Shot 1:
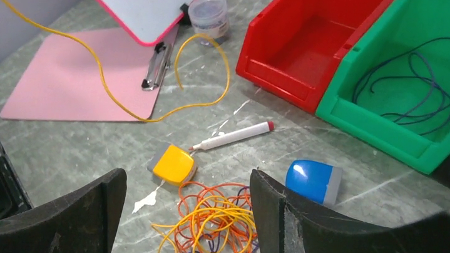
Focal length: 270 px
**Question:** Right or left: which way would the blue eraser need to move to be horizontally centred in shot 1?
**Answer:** left

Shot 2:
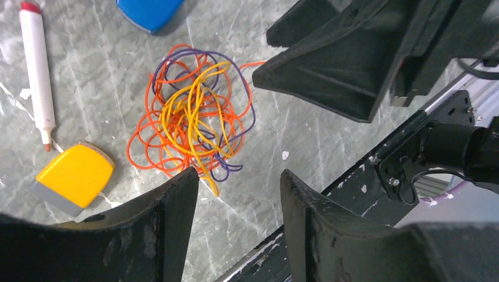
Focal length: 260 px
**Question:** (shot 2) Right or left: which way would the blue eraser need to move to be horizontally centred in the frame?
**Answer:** right

